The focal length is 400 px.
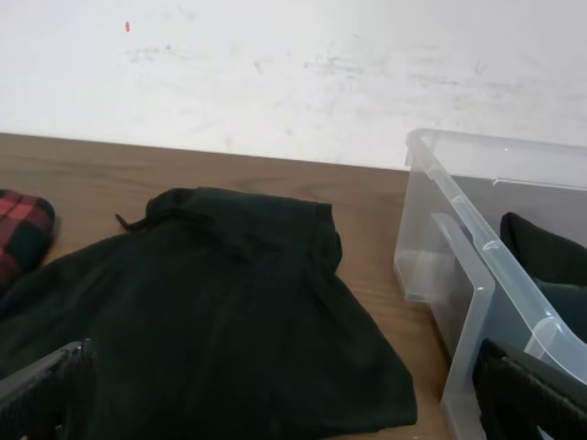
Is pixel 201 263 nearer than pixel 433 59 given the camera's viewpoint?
Yes

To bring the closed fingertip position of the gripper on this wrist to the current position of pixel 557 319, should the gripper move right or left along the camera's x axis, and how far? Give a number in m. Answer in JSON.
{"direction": "right", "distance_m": 0.122}

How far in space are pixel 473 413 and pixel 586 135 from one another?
534 mm

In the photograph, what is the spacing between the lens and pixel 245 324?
0.270 m

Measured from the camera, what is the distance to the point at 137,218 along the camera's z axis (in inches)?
17.49

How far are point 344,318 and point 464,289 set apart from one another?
0.089 meters

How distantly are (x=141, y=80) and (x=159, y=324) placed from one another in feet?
1.418

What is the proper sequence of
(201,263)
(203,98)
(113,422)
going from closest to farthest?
(113,422), (201,263), (203,98)

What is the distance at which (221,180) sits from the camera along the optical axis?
54.5cm

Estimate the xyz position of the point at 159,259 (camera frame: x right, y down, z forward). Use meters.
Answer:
(-0.106, 0.031, 0.308)

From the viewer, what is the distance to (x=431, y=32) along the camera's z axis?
1.774 feet

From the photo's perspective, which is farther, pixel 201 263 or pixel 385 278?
pixel 385 278

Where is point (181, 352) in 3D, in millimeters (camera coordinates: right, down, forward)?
(-71, 83, 246)

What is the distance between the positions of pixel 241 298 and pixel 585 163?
0.343m

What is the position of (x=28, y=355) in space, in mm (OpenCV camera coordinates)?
(-165, 84, 238)

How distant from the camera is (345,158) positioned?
63.0 cm

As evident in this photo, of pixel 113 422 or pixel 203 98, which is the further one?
pixel 203 98

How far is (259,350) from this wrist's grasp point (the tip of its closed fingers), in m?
0.171

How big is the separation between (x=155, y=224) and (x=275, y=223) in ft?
0.377

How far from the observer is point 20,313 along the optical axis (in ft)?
0.863

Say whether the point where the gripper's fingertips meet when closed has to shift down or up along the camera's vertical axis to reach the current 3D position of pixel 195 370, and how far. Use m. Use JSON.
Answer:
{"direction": "down", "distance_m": 0.058}

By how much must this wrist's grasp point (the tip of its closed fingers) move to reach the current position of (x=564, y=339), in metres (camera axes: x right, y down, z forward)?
(0.120, 0.017, 0.077)

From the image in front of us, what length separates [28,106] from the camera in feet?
1.922

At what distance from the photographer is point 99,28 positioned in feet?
1.748

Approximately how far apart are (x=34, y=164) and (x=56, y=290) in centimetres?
33.2

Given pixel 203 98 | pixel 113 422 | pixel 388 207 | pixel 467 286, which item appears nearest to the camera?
pixel 113 422

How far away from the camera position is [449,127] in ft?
1.991
